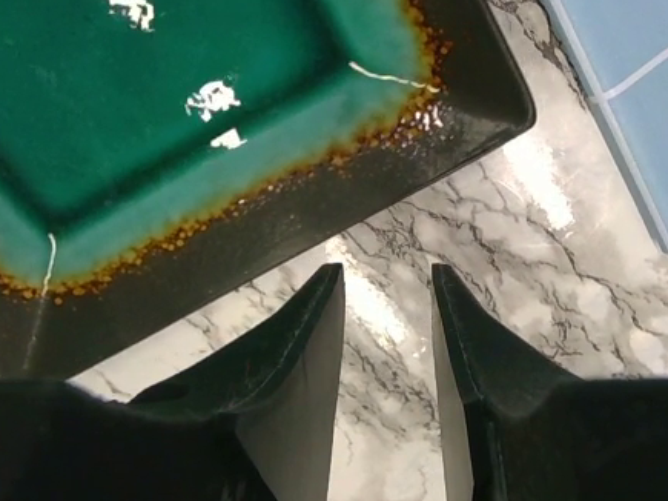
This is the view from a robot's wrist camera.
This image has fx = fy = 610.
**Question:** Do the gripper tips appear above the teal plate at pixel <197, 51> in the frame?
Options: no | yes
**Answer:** no

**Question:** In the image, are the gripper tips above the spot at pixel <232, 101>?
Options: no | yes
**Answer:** no

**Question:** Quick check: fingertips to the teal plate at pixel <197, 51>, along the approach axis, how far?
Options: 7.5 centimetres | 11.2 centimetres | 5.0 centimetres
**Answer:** 7.5 centimetres

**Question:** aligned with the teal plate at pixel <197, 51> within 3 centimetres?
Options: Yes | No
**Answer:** No

